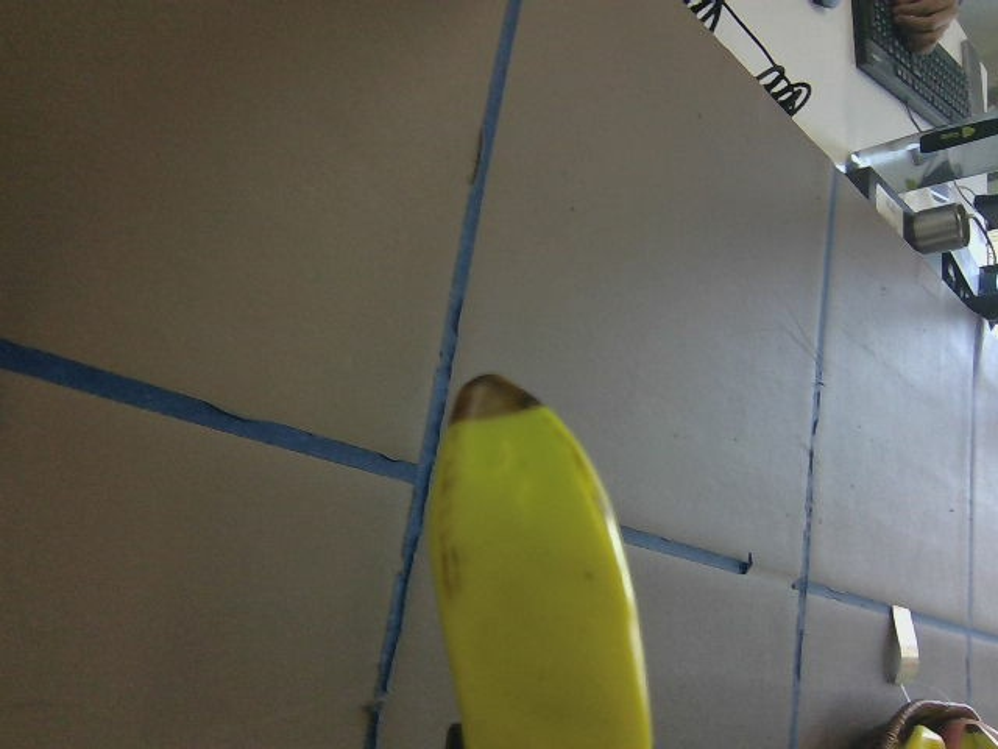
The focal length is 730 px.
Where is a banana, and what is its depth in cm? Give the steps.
Pixel: (535, 596)
Edges: (436, 583), (622, 553)
Span in pixels = √((622 - 436)² + (583 - 553)²) = 188 px
Physical span ≈ 3.1 cm
Distance = focal length × physical span / span in pixels = 730 × 3.1 / 188 = 12.0 cm
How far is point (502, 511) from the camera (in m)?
0.12
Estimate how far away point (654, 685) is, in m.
0.47
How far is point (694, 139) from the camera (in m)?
0.55
